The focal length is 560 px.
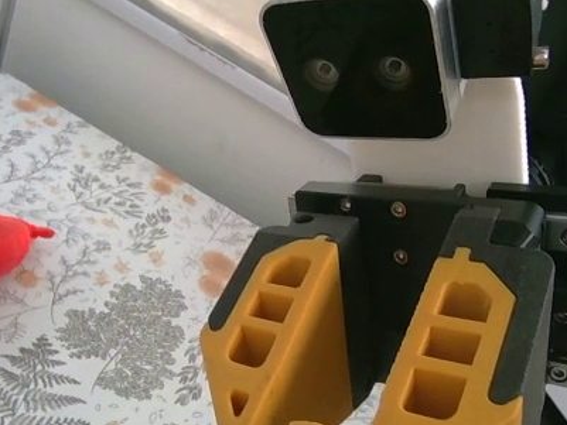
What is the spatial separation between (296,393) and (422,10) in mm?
89

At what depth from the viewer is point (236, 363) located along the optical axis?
0.125m

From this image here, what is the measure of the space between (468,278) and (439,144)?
0.046 metres

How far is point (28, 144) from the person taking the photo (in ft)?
2.108

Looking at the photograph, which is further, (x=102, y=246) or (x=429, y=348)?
(x=102, y=246)

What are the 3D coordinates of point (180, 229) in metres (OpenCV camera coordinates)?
(-0.120, 0.020, 0.648)

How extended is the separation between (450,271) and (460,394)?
0.030 metres

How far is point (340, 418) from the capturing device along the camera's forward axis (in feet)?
0.516

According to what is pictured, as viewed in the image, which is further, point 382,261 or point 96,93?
point 96,93

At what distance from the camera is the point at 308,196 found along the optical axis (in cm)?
16.6

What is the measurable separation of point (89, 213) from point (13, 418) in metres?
0.262

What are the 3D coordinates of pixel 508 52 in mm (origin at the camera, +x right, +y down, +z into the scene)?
(50, -35, 126)

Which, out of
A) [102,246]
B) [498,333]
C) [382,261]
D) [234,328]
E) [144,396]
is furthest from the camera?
[102,246]

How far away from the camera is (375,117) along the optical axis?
144mm

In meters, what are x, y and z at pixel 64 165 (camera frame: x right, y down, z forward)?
(-0.253, -0.054, 0.643)

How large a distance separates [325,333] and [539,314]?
0.172ft

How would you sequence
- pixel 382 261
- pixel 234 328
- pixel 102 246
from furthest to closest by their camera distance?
pixel 102 246, pixel 382 261, pixel 234 328

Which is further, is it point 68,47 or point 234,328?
point 68,47

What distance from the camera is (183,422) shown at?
0.437 metres

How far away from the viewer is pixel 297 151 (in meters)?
0.818

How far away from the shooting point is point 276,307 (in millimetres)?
138

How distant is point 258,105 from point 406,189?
671 mm

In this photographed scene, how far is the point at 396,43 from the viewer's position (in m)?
0.126
